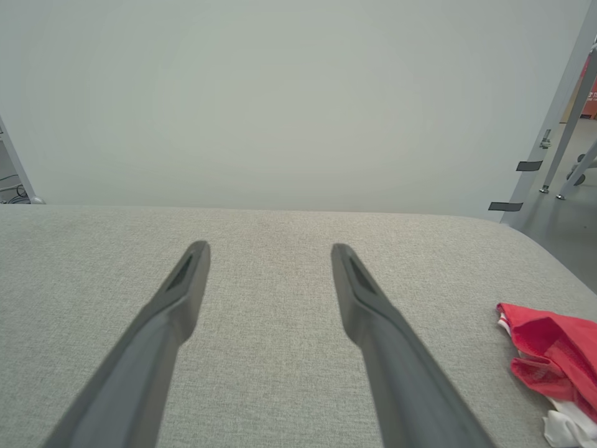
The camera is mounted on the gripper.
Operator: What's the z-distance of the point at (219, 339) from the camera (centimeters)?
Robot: 27.1
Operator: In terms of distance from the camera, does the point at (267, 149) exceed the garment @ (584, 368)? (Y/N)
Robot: Y
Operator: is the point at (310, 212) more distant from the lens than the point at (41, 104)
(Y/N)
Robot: N
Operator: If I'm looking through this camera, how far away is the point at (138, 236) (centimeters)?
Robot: 40.1
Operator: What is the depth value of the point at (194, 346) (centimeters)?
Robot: 26.2
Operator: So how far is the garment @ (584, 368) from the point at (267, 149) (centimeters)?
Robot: 55.4
